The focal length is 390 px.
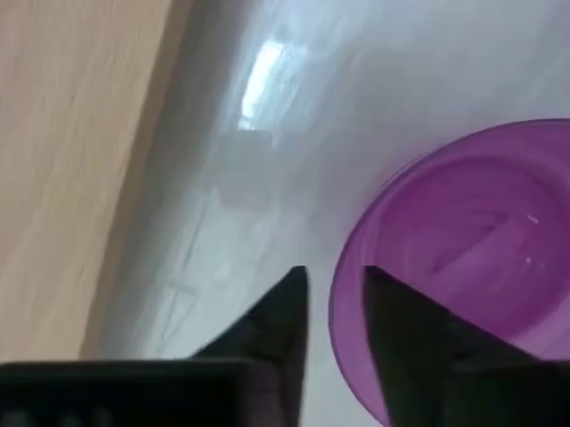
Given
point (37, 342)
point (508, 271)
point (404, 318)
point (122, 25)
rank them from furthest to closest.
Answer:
1. point (508, 271)
2. point (37, 342)
3. point (122, 25)
4. point (404, 318)

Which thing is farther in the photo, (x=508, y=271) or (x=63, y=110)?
(x=508, y=271)

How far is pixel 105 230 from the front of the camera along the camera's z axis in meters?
0.12

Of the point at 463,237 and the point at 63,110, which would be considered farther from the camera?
the point at 463,237

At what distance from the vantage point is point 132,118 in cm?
10.4

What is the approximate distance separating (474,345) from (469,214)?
0.09 meters

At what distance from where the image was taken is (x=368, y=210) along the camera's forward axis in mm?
153

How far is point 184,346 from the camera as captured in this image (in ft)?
0.60

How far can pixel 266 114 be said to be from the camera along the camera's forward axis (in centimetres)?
14.8

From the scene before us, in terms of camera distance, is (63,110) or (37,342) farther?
(37,342)

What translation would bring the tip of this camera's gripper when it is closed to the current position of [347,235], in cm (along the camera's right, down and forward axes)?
(1.1, -1.1, 5.0)

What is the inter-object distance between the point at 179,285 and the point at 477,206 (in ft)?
0.42

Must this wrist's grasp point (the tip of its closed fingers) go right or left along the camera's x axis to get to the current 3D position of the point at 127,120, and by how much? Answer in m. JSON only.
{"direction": "left", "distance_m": 0.056}

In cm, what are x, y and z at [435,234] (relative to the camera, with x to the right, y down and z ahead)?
(5.9, 0.8, 14.7)

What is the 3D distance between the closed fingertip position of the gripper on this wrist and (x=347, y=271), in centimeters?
5.1

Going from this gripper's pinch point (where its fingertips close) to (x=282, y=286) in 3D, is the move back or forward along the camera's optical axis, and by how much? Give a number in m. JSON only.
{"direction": "back", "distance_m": 0.019}

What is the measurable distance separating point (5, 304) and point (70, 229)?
37 millimetres

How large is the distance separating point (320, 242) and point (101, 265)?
82mm

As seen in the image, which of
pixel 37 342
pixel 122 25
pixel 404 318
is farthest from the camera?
pixel 37 342

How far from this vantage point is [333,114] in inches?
5.72

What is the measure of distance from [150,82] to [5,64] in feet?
0.13

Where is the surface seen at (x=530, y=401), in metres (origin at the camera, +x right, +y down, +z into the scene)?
(0.025, 0.020, 0.038)

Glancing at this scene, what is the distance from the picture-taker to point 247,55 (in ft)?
0.47

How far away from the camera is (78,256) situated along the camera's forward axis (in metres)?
0.12

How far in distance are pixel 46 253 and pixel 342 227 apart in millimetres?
104

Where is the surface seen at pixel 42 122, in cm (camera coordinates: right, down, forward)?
(-6.6, -2.5, 10.7)

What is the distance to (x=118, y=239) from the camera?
118 mm
